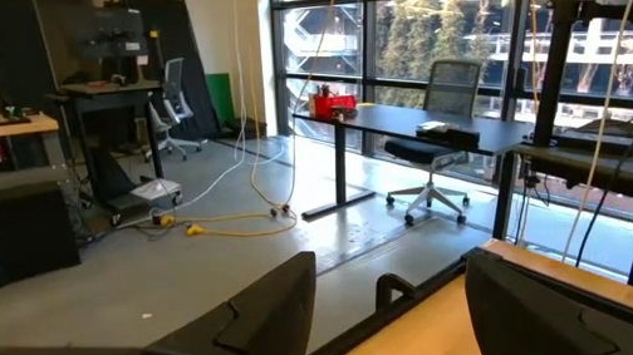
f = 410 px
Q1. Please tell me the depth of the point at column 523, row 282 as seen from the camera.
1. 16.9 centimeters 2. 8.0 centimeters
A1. 2

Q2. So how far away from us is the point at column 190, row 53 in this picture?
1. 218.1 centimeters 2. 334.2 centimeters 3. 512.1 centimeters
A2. 3

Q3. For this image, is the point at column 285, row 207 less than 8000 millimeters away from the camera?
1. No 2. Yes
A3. 2

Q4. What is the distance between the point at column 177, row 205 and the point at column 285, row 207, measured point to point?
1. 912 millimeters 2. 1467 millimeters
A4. 1

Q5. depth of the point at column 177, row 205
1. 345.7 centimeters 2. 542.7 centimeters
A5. 1

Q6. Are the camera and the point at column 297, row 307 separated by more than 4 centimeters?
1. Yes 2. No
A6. 1

